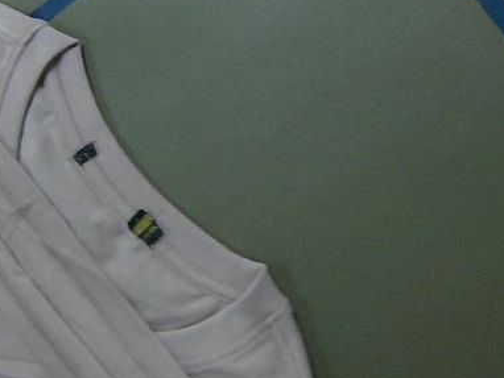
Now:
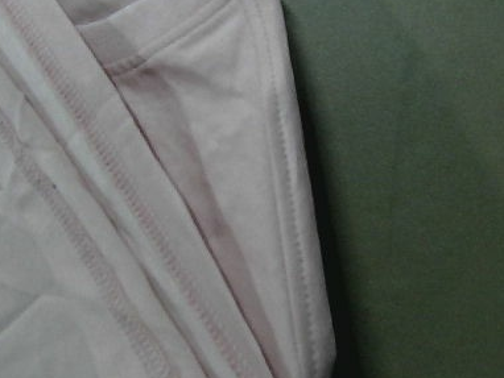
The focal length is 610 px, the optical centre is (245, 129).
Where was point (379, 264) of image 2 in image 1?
out of view
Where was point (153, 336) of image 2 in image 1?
out of view
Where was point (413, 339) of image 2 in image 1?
out of view
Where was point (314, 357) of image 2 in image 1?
out of view
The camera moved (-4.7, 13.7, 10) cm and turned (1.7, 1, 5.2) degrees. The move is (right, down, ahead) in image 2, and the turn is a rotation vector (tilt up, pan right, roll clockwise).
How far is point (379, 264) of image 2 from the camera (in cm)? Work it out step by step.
Same point in image 1: out of view, so can't triangulate
Estimated depth: about 19.3 cm
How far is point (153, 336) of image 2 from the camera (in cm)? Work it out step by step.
Same point in image 1: out of view, so can't triangulate
Estimated depth: about 18.5 cm
